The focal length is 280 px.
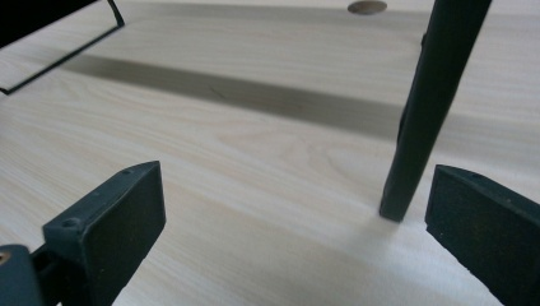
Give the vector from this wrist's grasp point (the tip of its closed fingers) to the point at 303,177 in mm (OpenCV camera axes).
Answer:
(10, 8, 44)

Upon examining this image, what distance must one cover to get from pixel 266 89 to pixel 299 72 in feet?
0.113

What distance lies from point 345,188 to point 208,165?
8.4 cm

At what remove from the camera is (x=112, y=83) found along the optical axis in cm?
26.7

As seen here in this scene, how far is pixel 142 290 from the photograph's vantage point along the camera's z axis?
0.415ft

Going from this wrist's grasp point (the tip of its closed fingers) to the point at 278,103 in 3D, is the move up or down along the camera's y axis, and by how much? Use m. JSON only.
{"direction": "up", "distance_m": 0.043}

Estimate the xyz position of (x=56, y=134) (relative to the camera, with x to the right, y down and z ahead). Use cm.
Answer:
(-17.3, -1.5, 22.4)

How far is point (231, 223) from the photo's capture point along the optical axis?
0.142m

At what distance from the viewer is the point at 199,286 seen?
0.124 metres

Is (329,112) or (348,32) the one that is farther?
(348,32)

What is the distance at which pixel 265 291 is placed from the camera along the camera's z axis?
0.117m

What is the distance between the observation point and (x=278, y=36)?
286 millimetres

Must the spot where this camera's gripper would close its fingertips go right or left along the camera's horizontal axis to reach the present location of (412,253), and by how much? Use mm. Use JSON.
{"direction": "right", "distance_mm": 53}

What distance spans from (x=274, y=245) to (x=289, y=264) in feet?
0.038

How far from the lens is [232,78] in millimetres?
240

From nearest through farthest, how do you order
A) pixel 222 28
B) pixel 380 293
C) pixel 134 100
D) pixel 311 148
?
pixel 380 293 → pixel 311 148 → pixel 134 100 → pixel 222 28

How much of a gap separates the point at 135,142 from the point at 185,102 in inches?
1.97

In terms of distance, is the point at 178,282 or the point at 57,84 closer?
the point at 178,282

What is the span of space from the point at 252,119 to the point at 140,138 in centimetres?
8.3

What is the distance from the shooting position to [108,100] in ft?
0.807

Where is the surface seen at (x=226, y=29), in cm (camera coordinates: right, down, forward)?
(-5.1, -14.3, 32.2)

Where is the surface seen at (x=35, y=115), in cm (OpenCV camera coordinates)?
(-21.3, -3.4, 25.0)

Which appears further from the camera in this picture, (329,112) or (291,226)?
(329,112)

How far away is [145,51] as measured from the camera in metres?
0.310

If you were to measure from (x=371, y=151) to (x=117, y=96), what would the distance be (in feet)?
0.722

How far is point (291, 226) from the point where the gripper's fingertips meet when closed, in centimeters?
3.8

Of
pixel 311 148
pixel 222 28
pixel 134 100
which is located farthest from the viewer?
pixel 222 28
